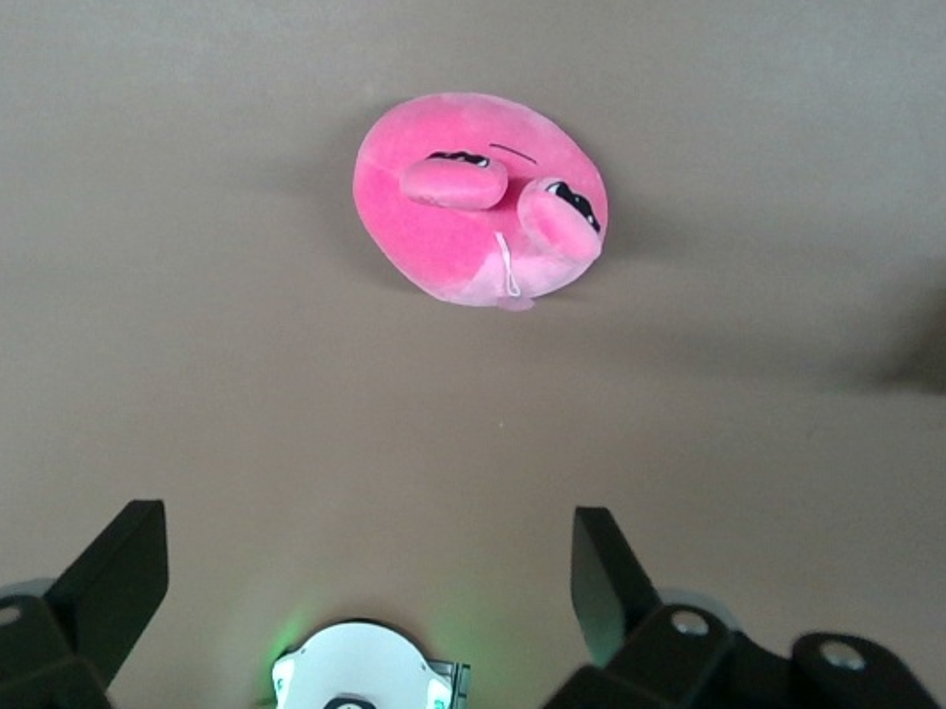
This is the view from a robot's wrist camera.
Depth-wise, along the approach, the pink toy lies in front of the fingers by 9 inches.
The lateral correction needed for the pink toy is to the right.
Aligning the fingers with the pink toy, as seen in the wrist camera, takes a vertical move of 4 inches up.
